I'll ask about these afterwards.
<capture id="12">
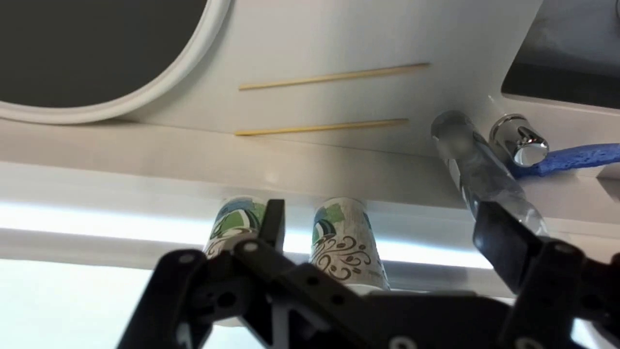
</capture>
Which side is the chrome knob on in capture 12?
right

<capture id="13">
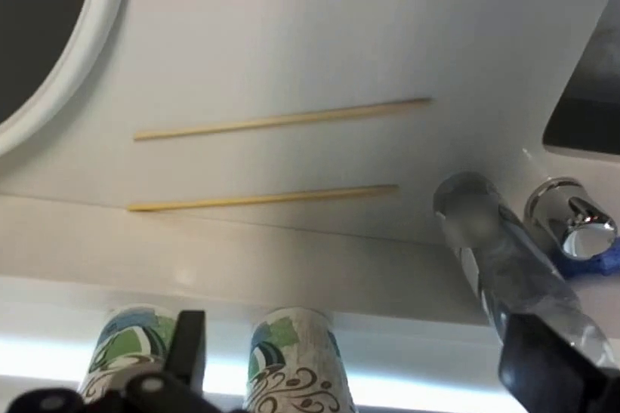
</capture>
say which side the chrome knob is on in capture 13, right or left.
right

